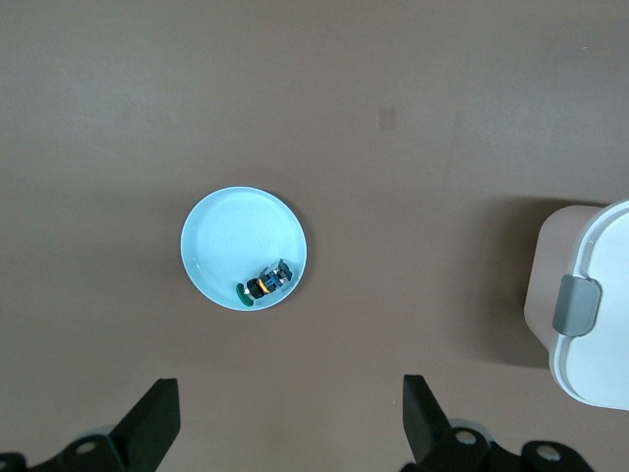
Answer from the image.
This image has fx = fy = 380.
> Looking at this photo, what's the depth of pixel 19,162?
It's 22.1 inches away.
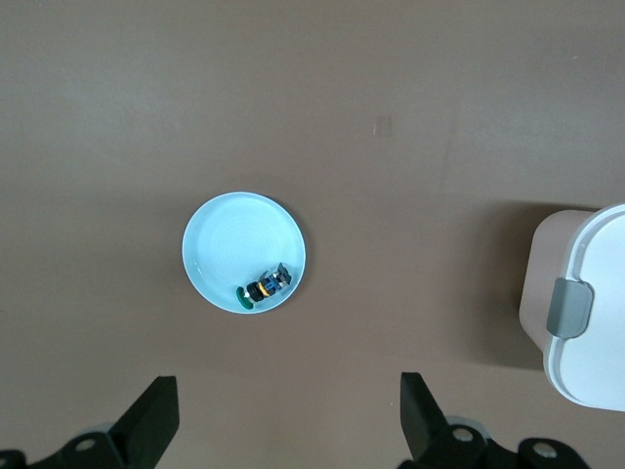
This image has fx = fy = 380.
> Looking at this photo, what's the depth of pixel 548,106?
It's 19.9 inches away.
